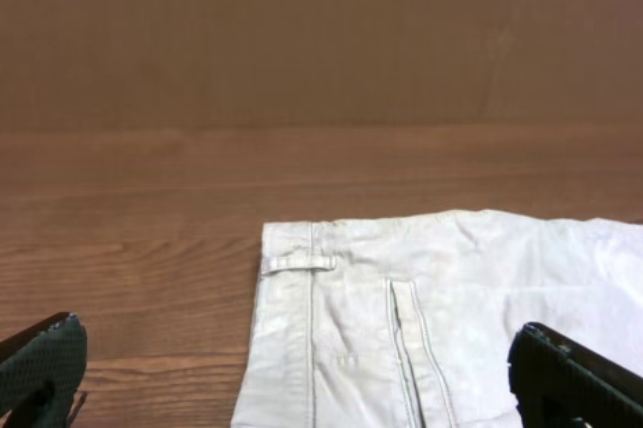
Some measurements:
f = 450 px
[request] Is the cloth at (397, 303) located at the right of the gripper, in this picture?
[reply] Yes.
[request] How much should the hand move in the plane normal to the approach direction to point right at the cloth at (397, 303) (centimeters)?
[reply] 7 centimeters to the right; 15 centimeters down.
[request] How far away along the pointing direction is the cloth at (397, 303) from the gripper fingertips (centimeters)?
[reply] 18 centimeters.
